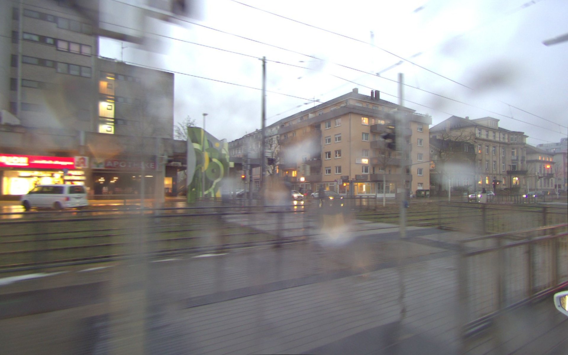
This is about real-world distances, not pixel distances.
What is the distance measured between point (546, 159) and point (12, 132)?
3451cm

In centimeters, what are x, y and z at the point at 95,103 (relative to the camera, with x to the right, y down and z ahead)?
(-2960, -1141, 4532)

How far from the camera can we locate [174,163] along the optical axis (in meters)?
46.5

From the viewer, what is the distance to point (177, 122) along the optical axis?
41.2 meters

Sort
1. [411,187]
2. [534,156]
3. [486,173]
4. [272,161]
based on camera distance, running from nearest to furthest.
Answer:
[534,156] → [272,161] → [411,187] → [486,173]

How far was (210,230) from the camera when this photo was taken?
9508 millimetres

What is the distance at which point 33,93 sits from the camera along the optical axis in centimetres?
3549

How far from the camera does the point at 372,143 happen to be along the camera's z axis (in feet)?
167

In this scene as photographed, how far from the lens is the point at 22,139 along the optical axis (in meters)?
25.1

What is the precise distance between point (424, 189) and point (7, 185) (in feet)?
201

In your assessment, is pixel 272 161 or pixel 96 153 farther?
pixel 96 153

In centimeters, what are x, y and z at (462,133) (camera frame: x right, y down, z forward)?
(4358, -1092, 7196)

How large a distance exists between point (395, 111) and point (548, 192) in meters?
3.87

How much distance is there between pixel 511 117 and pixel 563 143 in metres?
1.07

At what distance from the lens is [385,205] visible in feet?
73.3

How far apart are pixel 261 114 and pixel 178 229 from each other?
25.5 feet

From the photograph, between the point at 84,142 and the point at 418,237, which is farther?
the point at 84,142

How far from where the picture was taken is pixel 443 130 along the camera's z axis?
76.4m

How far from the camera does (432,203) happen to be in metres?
24.4

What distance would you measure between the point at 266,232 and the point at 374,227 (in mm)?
7066

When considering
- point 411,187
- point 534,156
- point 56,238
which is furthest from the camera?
point 411,187

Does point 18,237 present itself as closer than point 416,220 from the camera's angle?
Yes

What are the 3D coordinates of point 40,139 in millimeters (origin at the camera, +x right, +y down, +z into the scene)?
(-21641, -3374, 25717)
